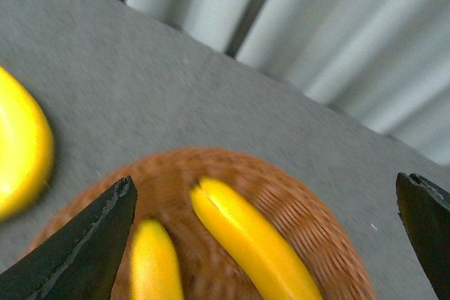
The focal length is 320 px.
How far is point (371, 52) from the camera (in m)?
0.40
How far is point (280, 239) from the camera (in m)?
0.27
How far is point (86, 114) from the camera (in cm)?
33.0
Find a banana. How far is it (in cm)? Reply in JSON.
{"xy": [238, 226], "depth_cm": 26.4}
